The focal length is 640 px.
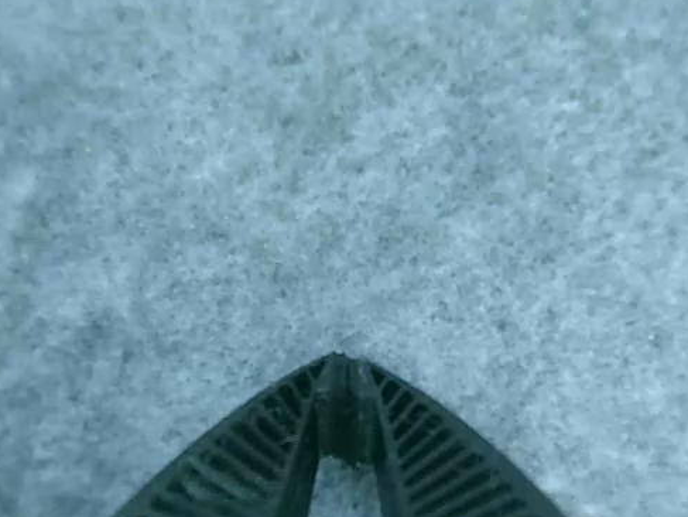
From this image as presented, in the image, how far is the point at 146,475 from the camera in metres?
0.13

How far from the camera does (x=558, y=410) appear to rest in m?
0.11

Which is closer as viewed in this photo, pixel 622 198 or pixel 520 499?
pixel 520 499

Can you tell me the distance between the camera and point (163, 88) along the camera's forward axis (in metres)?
0.12

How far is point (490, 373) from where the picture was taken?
11.5 centimetres

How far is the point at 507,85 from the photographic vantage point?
109 millimetres

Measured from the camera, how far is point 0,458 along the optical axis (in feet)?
0.44

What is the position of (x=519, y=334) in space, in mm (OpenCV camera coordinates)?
(32, 14, 113)

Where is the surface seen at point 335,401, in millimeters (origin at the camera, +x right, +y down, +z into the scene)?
(-1, 25, 109)

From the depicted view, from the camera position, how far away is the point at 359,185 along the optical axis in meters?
0.12

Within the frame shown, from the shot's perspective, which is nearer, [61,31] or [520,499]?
[520,499]

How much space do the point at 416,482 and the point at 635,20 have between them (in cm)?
8.3

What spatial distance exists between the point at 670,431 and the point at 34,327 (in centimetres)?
12.0

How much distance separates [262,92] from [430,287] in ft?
0.15

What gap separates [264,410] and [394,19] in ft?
0.23

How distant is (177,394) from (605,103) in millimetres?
95

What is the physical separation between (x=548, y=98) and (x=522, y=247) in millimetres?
26

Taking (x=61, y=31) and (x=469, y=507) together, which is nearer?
(x=469, y=507)

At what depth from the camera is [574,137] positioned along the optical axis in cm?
10.8

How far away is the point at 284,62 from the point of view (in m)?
0.12

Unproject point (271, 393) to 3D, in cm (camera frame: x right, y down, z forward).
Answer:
(-1.2, 2.2, 10.7)
